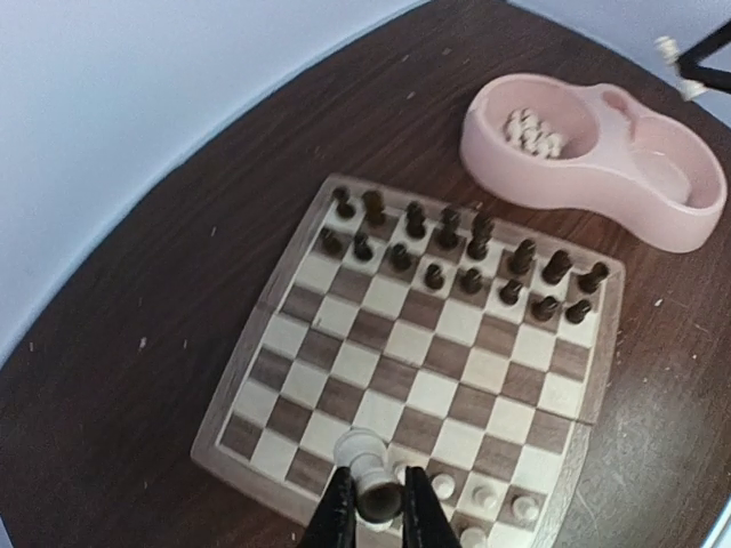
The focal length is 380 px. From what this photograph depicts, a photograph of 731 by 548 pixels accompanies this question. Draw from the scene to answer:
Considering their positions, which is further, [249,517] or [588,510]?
[249,517]

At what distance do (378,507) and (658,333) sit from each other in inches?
13.02

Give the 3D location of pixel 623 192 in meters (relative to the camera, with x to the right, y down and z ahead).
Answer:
(0.232, -0.088, 0.304)

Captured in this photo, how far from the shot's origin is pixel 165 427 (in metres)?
0.30

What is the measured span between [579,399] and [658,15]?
23.16 inches

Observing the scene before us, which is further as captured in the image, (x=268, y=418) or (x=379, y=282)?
(x=379, y=282)

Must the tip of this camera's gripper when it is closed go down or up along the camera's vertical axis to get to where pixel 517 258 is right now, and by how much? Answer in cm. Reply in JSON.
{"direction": "up", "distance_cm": 7.3}

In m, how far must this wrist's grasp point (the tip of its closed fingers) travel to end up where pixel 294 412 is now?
0.20

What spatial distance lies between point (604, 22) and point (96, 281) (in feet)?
2.75

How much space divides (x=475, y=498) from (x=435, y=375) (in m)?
0.10

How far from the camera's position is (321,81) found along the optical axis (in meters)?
0.46

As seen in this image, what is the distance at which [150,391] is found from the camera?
319 millimetres

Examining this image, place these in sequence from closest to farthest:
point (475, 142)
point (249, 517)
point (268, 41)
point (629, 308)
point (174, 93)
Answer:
point (249, 517)
point (629, 308)
point (475, 142)
point (174, 93)
point (268, 41)

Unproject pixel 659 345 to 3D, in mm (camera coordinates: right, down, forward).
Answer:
(256, 54, 281)

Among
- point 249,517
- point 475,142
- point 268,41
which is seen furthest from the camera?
point 268,41

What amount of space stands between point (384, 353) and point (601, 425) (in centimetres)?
19.0

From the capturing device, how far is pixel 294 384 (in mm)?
283

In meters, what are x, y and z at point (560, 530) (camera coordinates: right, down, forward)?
(0.144, 0.192, 0.236)

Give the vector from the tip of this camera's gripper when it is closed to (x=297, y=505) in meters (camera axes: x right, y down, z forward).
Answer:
(-0.059, 0.108, 0.154)

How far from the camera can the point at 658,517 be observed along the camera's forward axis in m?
0.22

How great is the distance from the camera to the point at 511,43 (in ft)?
1.51

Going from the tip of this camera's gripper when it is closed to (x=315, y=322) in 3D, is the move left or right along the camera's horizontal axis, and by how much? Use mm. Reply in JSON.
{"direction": "left", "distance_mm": 49}

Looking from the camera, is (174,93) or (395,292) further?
(174,93)

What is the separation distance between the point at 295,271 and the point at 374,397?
125mm

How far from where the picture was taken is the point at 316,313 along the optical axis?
0.30 metres

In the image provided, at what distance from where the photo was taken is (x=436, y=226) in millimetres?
323

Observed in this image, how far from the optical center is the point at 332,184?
0.35 m
